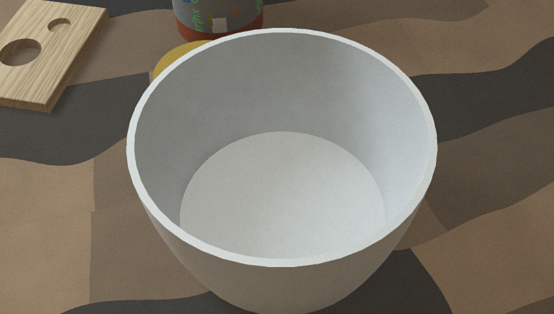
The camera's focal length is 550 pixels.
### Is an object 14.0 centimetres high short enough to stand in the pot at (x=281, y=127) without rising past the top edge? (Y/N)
N

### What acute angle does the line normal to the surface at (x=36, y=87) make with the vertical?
0 degrees

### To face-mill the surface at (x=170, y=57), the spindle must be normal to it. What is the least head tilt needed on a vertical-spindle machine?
0 degrees

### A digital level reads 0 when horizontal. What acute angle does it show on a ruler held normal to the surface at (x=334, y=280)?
6 degrees

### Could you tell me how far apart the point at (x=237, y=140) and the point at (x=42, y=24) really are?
18.5 centimetres

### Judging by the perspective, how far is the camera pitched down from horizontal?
52 degrees

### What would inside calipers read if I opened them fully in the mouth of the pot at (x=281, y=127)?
13.2 centimetres

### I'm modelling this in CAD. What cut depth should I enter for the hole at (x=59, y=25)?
0.5 centimetres

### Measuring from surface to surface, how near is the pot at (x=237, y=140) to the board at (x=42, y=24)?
10.9 centimetres

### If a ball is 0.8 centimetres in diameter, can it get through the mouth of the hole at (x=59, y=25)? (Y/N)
Y

